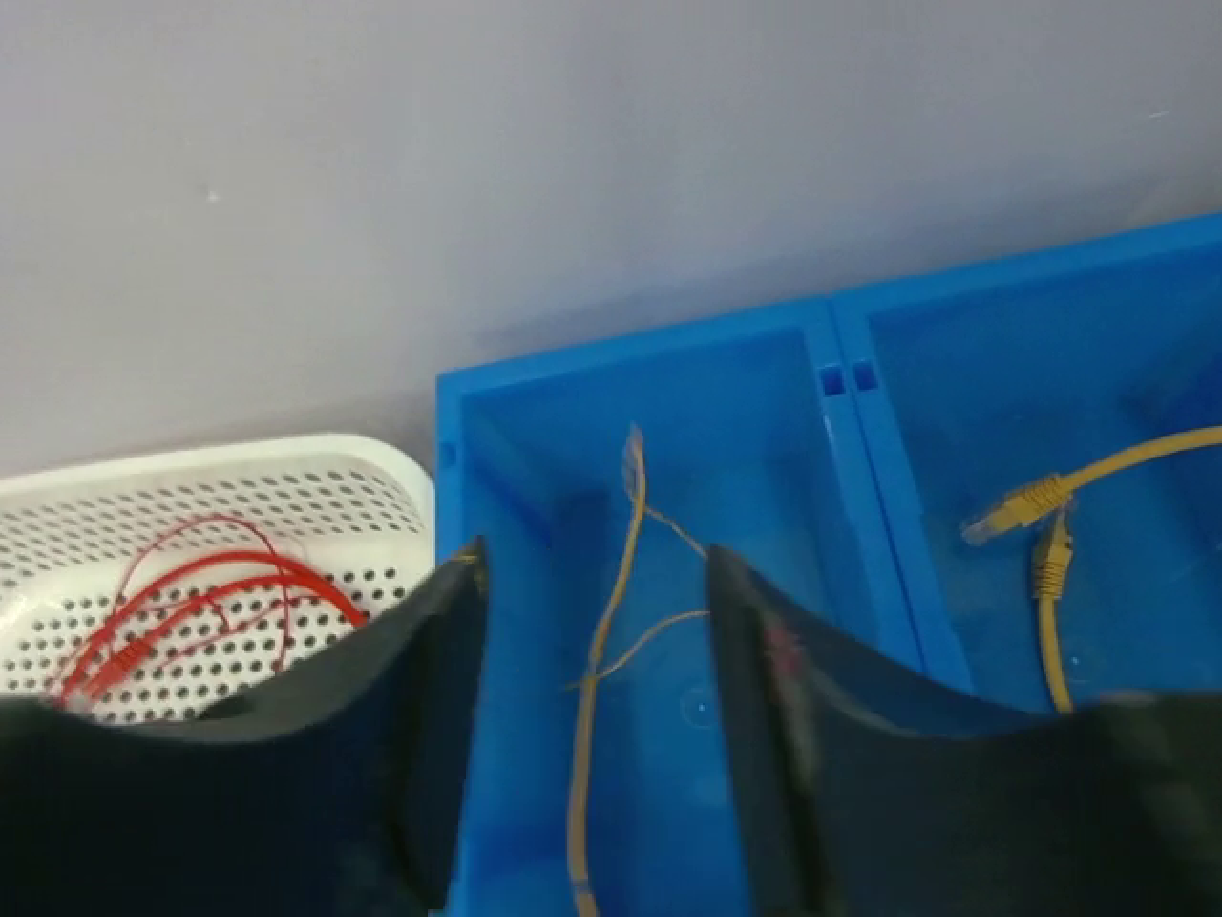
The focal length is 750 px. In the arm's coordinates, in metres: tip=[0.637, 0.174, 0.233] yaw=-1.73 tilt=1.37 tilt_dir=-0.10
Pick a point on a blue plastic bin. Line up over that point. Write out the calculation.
Blue plastic bin: at (739, 405)
Spot straight below the gripper: (714, 722)
Gap right in the image ≈ 0.026 m
Gap up in the image ≈ 0.113 m
Image right, in the arm's axes = (cos(yaw), sin(yaw)) = (cos(-1.73), sin(-1.73)) = (-0.159, -0.987)
Image up, in the arm's axes = (-sin(yaw), cos(yaw)) = (0.987, -0.159)
Move = gap right × image right + gap up × image up = 0.026 × (-0.159, -0.987) + 0.113 × (0.987, -0.159) = (0.107, -0.044) m
Target = tip + move = (0.637, 0.174) + (0.107, -0.044) = (0.744, 0.130) m
Length of the move = √(0.107² + (-0.044)²) = 0.116 m
Lined up already (within 0.02 m)? 0.116 ≥ 0.02, so no
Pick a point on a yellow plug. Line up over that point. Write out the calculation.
Yellow plug: at (1054, 549)
Spot straight below the gripper: (714, 722)
Gap right in the image ≈ 0.147 m
Gap up in the image ≈ 0.059 m
Image right, in the arm's axes = (cos(yaw), sin(yaw)) = (cos(-1.73), sin(-1.73)) = (-0.159, -0.987)
Image up, in the arm's axes = (-sin(yaw), cos(yaw)) = (0.987, -0.159)
Move = gap right × image right + gap up × image up = 0.147 × (-0.159, -0.987) + 0.059 × (0.987, -0.159) = (0.035, -0.154) m
Target = tip + move = (0.637, 0.174) + (0.035, -0.154) = (0.672, 0.020) m
Length of the move = √(0.035² + (-0.154)²) = 0.158 m
Lined up already (within 0.02 m)? 0.158 ≥ 0.02, so no
